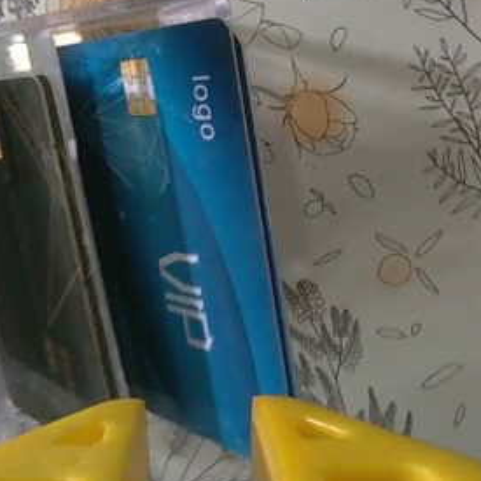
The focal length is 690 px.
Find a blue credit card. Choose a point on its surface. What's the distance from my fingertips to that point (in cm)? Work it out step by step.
Where the fingertips would meet: pixel (201, 429), depth ≈ 9.3 cm
Blue credit card: pixel (158, 98), depth ≈ 12.7 cm
Forward = object depth - fingertip depth = 12.7 - 9.3 = 3.4 cm
Right of the fingertips ≈ -0.8 cm
Down from the fingertips ≈ -4.9 cm
Straight-line distance = √(forward² + right² + down²) = √(3.4² + (-0.8)² + (-4.9)²) = 6.0 cm
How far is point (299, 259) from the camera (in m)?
0.189
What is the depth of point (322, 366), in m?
0.196
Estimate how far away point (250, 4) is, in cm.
17.6
